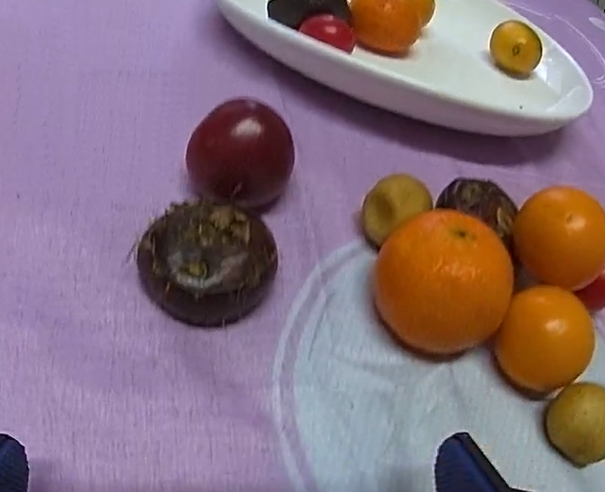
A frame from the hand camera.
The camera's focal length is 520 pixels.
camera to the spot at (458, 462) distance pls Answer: It's roughly 10.3 cm from the lens.
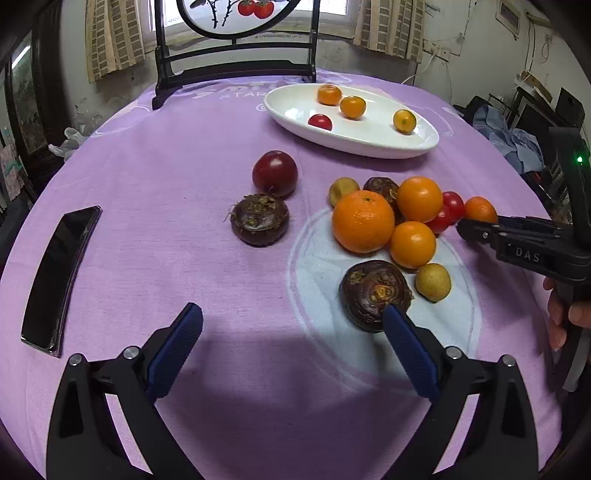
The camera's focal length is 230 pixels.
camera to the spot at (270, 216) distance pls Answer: It's roughly 15.4 cm from the lens.
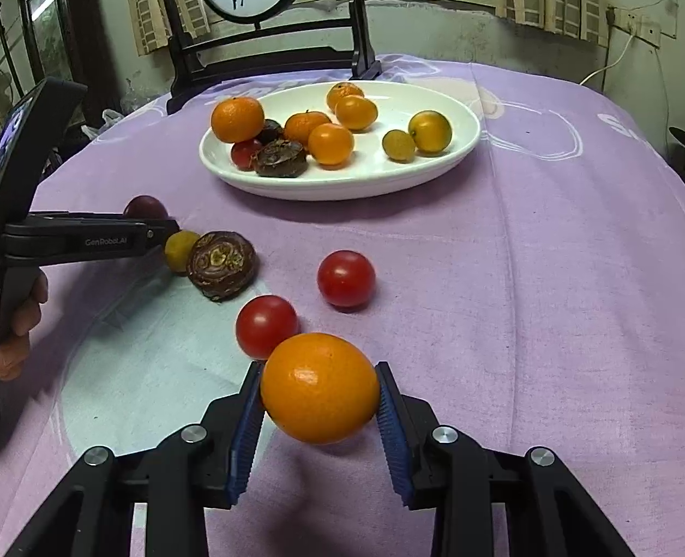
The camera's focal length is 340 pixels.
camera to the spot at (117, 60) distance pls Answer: It's roughly 111.1 cm from the lens.
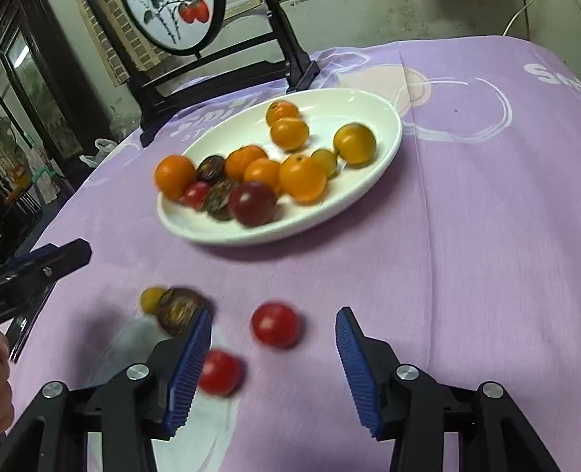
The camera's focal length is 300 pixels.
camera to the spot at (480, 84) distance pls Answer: It's roughly 28.3 cm from the lens.
